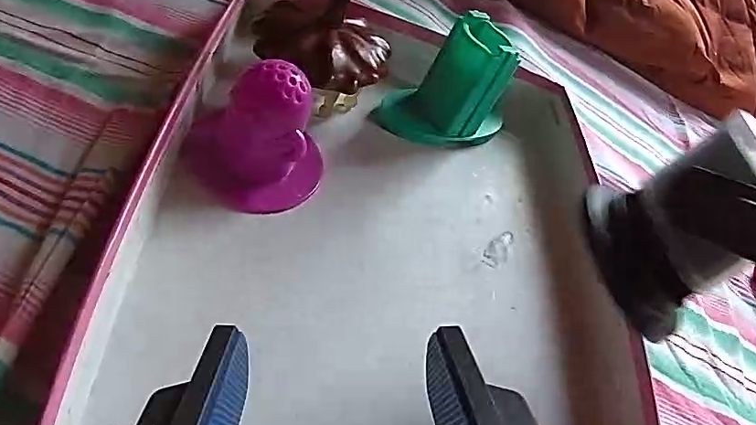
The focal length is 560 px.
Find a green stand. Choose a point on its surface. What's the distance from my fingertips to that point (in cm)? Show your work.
Where the fingertips would meet: pixel (334, 337), depth ≈ 13.1 cm
Green stand: pixel (452, 110), depth ≈ 26.2 cm
Forward = object depth - fingertip depth = 26.2 - 13.1 = 13.1 cm
Right of the fingertips ≈ 5.5 cm
Down from the fingertips ≈ -7.3 cm
Straight-line distance = √(forward² + right² + down²) = √(13.1² + 5.5² + (-7.3)²) = 16.0 cm
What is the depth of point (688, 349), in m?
0.248
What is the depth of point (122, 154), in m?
0.203
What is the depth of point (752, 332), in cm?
28.8
